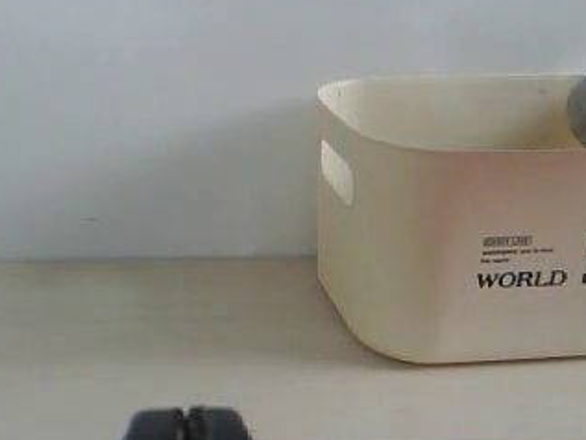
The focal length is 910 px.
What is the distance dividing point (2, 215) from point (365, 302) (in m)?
0.287

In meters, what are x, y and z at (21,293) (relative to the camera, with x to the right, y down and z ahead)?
(-0.198, 0.054, 0.648)

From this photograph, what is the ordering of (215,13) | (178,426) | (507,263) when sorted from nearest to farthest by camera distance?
1. (178,426)
2. (507,263)
3. (215,13)

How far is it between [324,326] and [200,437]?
528mm

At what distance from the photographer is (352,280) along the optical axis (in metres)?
0.603

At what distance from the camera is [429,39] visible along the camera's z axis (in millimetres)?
678

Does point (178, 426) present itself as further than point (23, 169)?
No

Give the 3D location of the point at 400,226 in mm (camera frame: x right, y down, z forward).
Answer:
(61, 4, 537)

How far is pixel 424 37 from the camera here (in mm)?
676

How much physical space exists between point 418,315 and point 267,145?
197mm

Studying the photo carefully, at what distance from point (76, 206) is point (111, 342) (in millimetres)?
141

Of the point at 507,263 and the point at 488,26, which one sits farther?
the point at 488,26

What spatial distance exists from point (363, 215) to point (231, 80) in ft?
0.543

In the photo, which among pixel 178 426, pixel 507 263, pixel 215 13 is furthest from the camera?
pixel 215 13

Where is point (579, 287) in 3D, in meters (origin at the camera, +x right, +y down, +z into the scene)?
(0.169, 0.041, 0.572)

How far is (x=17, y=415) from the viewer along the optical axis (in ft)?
1.648

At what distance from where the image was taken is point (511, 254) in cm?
54.8

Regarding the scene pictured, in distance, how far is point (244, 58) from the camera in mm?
658

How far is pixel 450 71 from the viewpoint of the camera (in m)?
0.691

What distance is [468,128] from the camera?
70.3 centimetres

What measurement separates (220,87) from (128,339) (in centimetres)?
19.7

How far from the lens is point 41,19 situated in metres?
0.621
